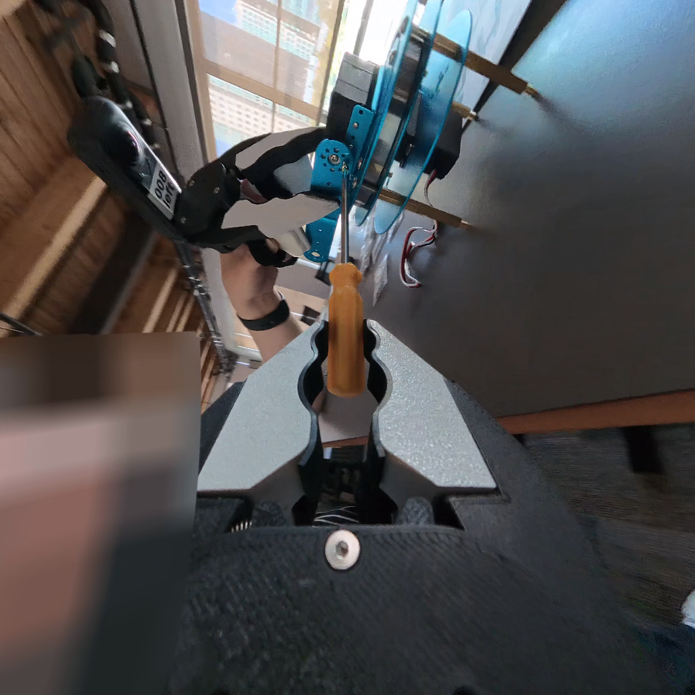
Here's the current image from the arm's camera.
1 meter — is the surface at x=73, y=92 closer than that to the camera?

no

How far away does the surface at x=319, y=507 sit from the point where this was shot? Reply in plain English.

Roughly 0.35 meters.

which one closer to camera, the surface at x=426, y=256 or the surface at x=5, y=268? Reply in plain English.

Pretty sure it's the surface at x=426, y=256.

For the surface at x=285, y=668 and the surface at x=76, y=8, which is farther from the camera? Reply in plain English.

That would be the surface at x=76, y=8.

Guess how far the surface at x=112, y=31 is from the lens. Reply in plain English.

Its depth is about 2.23 meters.

